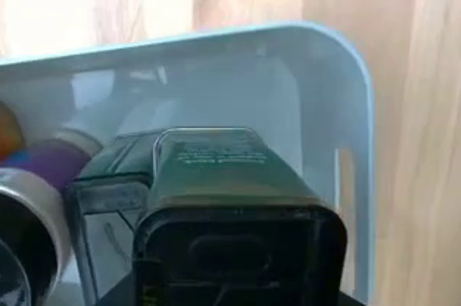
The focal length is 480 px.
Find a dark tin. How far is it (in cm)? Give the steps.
Location: (239, 246)
Edges: (137, 296), (336, 296)
Span in the image = 336 - 137 = 199 px
Real span: about 3.1 cm
Depth = focal length * real span / span in the image = 480 * 3.1 / 199 = 7.5 cm
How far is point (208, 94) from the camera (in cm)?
21.6
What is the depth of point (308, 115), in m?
0.212
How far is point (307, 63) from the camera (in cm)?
20.4
